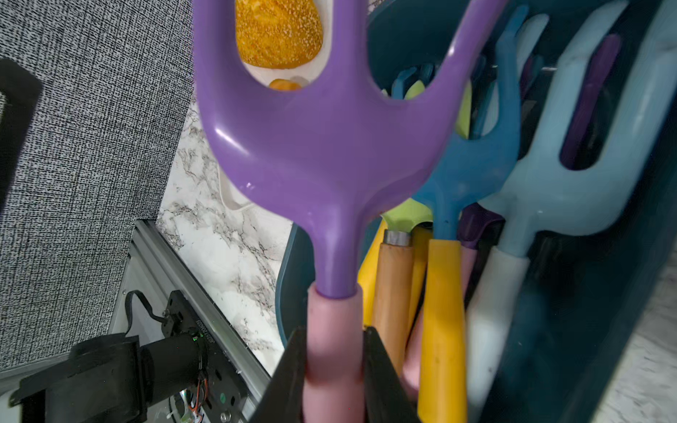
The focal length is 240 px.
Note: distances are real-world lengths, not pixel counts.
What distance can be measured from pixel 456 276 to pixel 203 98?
14.0 cm

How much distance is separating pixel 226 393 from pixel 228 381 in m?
0.014

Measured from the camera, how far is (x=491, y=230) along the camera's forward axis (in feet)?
0.495

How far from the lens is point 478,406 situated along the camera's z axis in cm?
14.3

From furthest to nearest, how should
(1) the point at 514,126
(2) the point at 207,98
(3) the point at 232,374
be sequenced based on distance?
1. (3) the point at 232,374
2. (1) the point at 514,126
3. (2) the point at 207,98

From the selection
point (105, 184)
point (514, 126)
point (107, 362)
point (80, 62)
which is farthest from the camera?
point (105, 184)

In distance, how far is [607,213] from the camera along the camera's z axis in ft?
0.351

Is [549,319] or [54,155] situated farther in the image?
[54,155]

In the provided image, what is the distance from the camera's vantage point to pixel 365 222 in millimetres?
74

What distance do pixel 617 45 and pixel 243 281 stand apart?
13.77 inches

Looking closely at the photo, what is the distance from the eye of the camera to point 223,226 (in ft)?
1.102

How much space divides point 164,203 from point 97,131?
0.150 m

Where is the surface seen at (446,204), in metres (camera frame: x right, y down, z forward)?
(0.060, -0.004, 0.137)

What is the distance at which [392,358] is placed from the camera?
0.150 meters

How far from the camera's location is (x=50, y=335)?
1.537ft

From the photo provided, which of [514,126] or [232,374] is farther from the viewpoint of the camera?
[232,374]

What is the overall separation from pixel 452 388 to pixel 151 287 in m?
0.503

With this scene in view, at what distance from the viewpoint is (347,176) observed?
0.219 feet

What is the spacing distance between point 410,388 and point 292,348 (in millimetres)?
108

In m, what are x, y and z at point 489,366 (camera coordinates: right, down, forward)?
(0.084, 0.080, 0.139)

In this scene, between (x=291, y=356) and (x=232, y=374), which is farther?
(x=232, y=374)

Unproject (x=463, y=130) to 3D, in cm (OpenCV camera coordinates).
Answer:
(6.9, -4.2, 13.6)

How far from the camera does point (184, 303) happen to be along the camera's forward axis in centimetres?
36.1
